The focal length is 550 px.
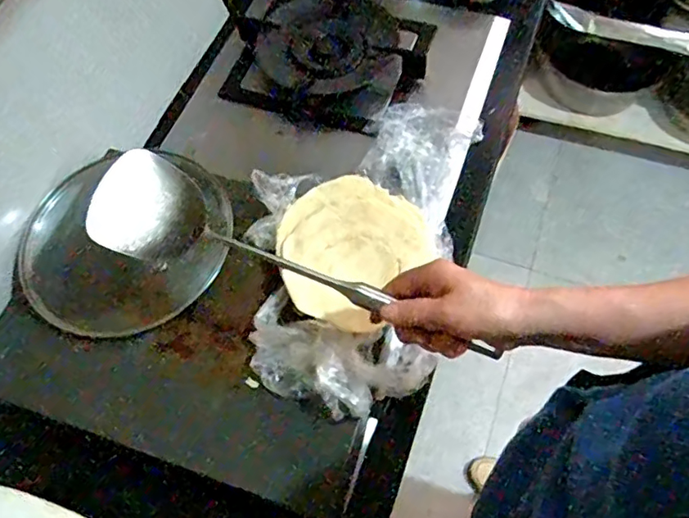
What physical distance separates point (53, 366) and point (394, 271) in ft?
1.29

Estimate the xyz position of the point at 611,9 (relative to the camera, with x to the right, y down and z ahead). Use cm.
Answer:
(68.1, -63.5, 139.5)

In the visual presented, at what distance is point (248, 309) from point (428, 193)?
0.28 m

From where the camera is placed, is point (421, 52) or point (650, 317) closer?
point (650, 317)

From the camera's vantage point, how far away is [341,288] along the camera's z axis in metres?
0.48

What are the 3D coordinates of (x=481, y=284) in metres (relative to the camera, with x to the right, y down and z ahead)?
(0.109, 0.020, 0.435)

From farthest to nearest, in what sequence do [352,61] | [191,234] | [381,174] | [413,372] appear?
[352,61] > [381,174] > [413,372] > [191,234]

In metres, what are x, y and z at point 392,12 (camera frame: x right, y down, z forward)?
(0.076, -0.389, 0.866)

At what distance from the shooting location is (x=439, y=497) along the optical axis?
1265 millimetres

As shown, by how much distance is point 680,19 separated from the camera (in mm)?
1358

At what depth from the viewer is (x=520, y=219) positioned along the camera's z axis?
1573mm

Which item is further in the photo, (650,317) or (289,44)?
(289,44)

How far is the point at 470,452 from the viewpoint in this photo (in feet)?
4.22

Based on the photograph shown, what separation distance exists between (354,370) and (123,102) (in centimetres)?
56.8

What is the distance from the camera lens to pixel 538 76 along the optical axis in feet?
4.96

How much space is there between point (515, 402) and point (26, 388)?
1035 mm

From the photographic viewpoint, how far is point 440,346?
46.7cm

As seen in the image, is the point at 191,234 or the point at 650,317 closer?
the point at 650,317

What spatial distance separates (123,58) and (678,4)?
4.149 ft

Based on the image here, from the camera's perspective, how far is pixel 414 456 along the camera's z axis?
128.4 centimetres

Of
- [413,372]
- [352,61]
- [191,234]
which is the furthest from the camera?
[352,61]

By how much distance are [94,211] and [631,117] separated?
1494 mm

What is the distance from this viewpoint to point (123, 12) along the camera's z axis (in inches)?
32.13
